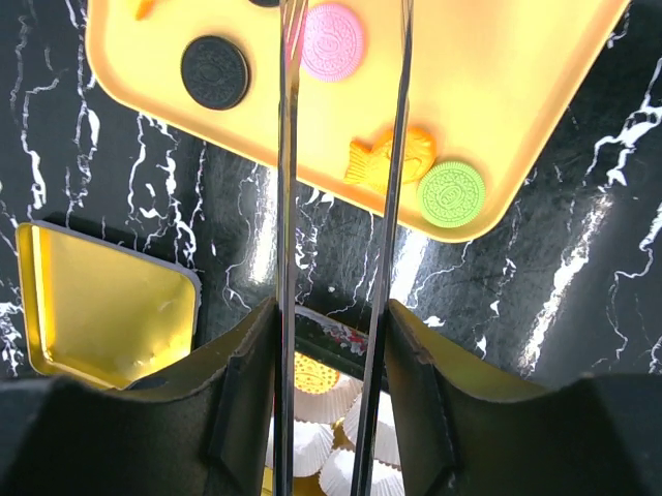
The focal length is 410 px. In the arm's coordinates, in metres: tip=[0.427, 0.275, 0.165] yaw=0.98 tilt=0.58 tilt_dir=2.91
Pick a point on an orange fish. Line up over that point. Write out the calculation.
Orange fish: pixel (368, 167)
Spot straight below the gripper: (378, 214)
Error right in the picture ≈ -0.007 m
Error up in the picture ≈ 0.032 m
Picture right, in the arm's axes = (cos(yaw), sin(yaw)) = (cos(0.98), sin(0.98)) = (0.557, 0.830)
Picture up, in the arm's axes = (-sin(yaw), cos(yaw)) = (-0.830, 0.557)
Move = error right × picture right + error up × picture up = -0.007 × (0.557, 0.830) + 0.032 × (-0.830, 0.557) = (-0.030, 0.012) m
Goal = tip + move = (0.427, 0.275) + (-0.030, 0.012) = (0.397, 0.287) m
Distance to move = √((-0.030)² + 0.012²) = 0.032 m
Already lined up (within 0.02 m)? 0.032 ≥ 0.02, so no
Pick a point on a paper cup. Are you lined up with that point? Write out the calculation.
Paper cup: pixel (338, 467)
Spot straight below the gripper: (378, 214)
Error right in the picture ≈ -0.027 m
Error up in the picture ≈ -0.228 m
Picture right, in the arm's axes = (cos(yaw), sin(yaw)) = (cos(0.98), sin(0.98)) = (0.557, 0.830)
Picture up, in the arm's axes = (-sin(yaw), cos(yaw)) = (-0.830, 0.557)
Move = error right × picture right + error up × picture up = -0.027 × (0.557, 0.830) + (-0.228) × (-0.830, 0.557) = (0.174, -0.149) m
Goal = tip + move = (0.427, 0.275) + (0.174, -0.149) = (0.601, 0.126) m
Distance to move = √(0.174² + (-0.149)²) = 0.229 m
Lined up (within 0.02 m)? 0.229 ≥ 0.02, so no
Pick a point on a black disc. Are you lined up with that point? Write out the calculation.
Black disc: pixel (214, 67)
Spot straight below the gripper: (378, 214)
Error right in the picture ≈ -0.110 m
Error up in the picture ≈ 0.096 m
Picture right, in the arm's axes = (cos(yaw), sin(yaw)) = (cos(0.98), sin(0.98)) = (0.557, 0.830)
Picture up, in the arm's axes = (-sin(yaw), cos(yaw)) = (-0.830, 0.557)
Move = error right × picture right + error up × picture up = -0.110 × (0.557, 0.830) + 0.096 × (-0.830, 0.557) = (-0.141, -0.038) m
Goal = tip + move = (0.427, 0.275) + (-0.141, -0.038) = (0.286, 0.237) m
Distance to move = √((-0.141)² + (-0.038)²) = 0.146 m
Lined up (within 0.02 m)? 0.146 ≥ 0.02, so no
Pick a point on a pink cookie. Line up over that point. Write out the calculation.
Pink cookie: pixel (332, 56)
Spot straight below the gripper: (378, 214)
Error right in the picture ≈ -0.031 m
Error up in the picture ≈ 0.101 m
Picture right, in the arm's axes = (cos(yaw), sin(yaw)) = (cos(0.98), sin(0.98)) = (0.557, 0.830)
Picture up, in the arm's axes = (-sin(yaw), cos(yaw)) = (-0.830, 0.557)
Move = error right × picture right + error up × picture up = -0.031 × (0.557, 0.830) + 0.101 × (-0.830, 0.557) = (-0.101, 0.031) m
Goal = tip + move = (0.427, 0.275) + (-0.101, 0.031) = (0.326, 0.306) m
Distance to move = √((-0.101)² + 0.031²) = 0.106 m
Already lined up (within 0.02 m)? 0.106 ≥ 0.02, so no
